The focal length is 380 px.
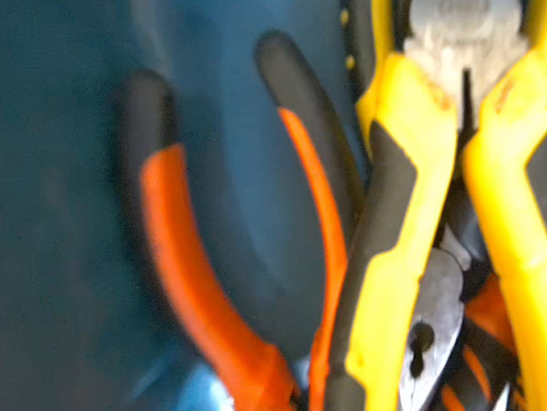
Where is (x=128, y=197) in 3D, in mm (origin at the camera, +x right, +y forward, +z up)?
(-32, 97, 1)

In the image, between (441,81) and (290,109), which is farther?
(290,109)

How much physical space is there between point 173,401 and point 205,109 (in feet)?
0.240

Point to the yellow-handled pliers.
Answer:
(417,162)

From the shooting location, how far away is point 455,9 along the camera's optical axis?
0.218 ft

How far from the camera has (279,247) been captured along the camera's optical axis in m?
0.109

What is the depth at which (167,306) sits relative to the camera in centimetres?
10.1

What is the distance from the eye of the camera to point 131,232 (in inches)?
3.87

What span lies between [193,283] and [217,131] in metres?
0.037

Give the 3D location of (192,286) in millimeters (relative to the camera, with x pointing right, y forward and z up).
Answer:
(-19, 99, -19)

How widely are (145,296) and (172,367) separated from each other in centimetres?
2.1

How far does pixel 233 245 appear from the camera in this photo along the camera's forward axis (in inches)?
4.39

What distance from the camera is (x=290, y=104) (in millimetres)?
93

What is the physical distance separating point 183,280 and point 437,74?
0.072 meters

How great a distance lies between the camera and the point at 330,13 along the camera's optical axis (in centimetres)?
9.9

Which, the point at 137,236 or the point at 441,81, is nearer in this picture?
the point at 441,81

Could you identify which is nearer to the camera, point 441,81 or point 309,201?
point 441,81

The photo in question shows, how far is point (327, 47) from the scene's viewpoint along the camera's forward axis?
0.327 feet
